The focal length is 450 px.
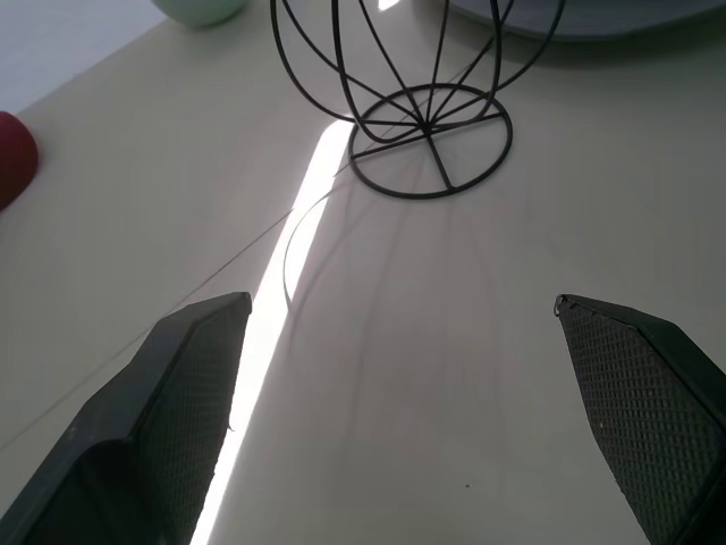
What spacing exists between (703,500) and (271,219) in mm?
269

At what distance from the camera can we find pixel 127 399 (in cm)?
6.0

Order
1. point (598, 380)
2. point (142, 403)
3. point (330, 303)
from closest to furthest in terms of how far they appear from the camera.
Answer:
point (142, 403), point (598, 380), point (330, 303)

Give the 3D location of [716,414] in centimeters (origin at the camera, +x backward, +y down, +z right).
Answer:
(-5.9, 1.9, 4.7)

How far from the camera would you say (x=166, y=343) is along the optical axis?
0.070 meters

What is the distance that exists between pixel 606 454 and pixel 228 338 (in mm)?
75

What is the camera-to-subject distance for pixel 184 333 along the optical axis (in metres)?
0.072

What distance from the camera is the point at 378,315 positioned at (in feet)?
0.791

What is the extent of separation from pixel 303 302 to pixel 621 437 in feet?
0.650

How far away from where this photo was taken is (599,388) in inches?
3.37

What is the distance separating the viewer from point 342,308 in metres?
0.250

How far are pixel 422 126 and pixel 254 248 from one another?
0.454ft

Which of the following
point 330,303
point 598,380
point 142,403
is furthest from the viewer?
point 330,303

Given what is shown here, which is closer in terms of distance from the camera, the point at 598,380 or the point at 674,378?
the point at 674,378

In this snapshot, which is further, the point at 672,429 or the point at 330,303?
the point at 330,303

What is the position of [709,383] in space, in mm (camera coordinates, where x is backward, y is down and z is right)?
(-64, 16, 50)

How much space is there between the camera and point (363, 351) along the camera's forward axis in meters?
0.232

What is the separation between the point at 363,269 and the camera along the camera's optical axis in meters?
0.259

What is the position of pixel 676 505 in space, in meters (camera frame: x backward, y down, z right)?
(-0.064, 0.034, 0.046)

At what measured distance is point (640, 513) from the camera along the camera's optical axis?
0.238 ft

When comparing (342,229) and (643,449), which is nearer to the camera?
(643,449)

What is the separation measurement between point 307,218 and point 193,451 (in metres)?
0.230

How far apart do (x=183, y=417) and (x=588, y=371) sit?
7.6 centimetres
